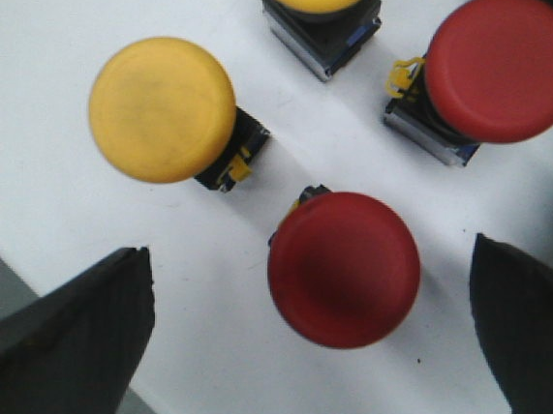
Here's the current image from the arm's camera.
| width (the red button @ (343, 256)) | 4 centimetres. |
